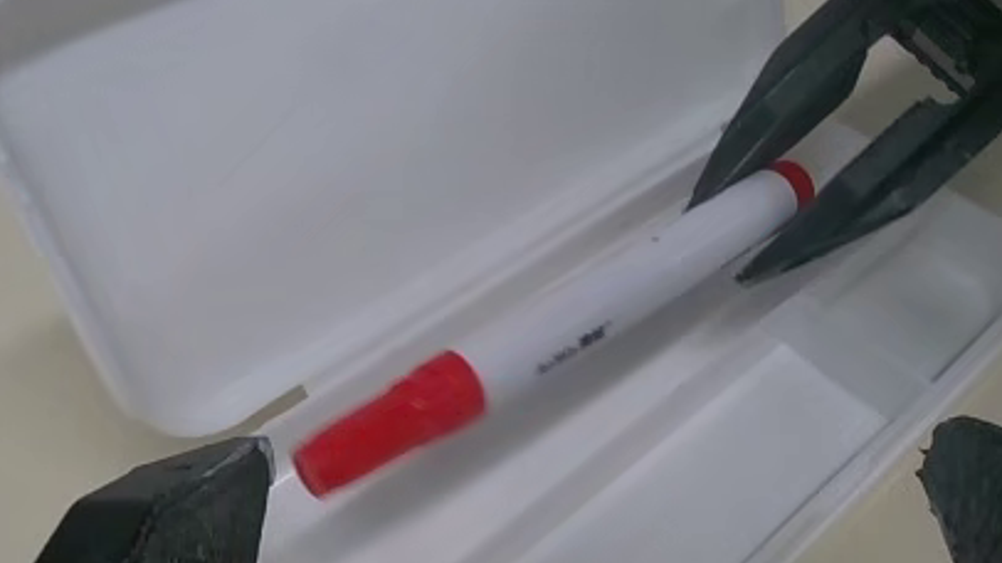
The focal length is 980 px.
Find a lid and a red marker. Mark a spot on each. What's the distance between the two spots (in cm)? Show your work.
Lid: at (280, 109), depth: about 17.7 cm
Red marker: at (499, 364), depth: about 19.4 cm
Difference in the image plane: about 6.1 cm
Depth difference = 19.4 - 17.7 = 1.7 cm
Total distance = sqrt(difference in the image plane^2 + depth difference^2) = sqrt(6.1^2 + 1.7^2) = 6.3 cm
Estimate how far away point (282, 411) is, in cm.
20.9
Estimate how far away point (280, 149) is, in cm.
18.0
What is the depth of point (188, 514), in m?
0.080
